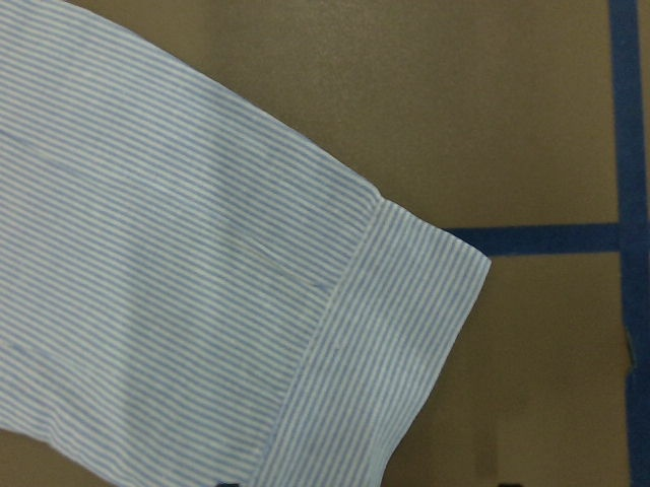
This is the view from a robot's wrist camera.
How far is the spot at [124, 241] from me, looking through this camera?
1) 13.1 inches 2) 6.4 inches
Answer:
2
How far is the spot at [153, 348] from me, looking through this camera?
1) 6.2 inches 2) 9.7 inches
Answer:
1
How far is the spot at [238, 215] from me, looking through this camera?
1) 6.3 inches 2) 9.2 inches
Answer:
1
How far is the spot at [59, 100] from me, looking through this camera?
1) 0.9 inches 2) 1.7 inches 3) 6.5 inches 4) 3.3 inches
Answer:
3
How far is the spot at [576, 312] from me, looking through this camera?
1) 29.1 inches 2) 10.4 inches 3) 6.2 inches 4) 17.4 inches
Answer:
3
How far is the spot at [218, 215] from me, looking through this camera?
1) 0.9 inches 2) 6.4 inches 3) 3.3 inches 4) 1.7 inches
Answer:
2
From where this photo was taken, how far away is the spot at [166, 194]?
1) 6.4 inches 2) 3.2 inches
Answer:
1
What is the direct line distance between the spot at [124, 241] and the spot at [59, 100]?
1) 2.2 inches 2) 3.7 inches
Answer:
1
